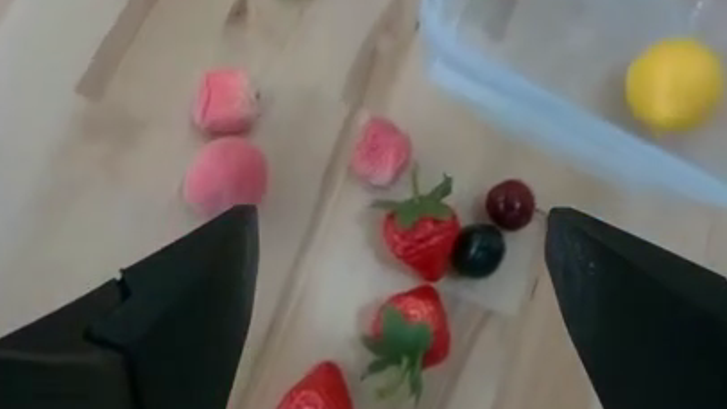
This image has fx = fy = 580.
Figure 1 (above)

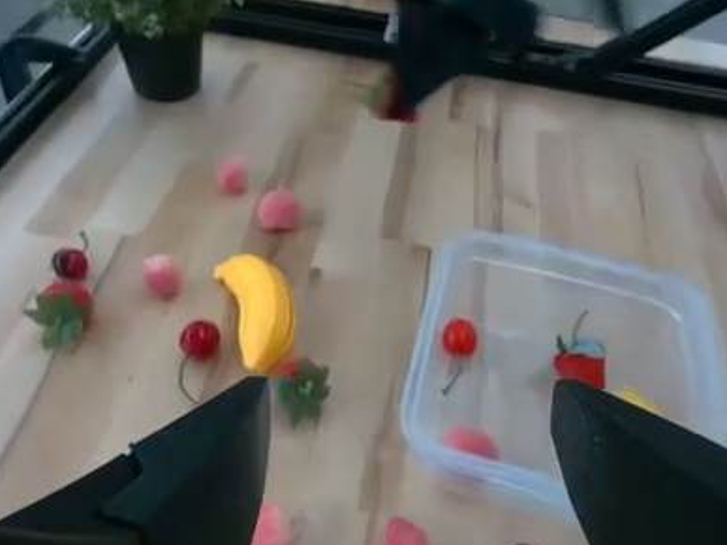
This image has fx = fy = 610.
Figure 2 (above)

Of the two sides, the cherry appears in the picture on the left.
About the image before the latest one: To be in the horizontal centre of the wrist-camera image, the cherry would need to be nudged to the left.
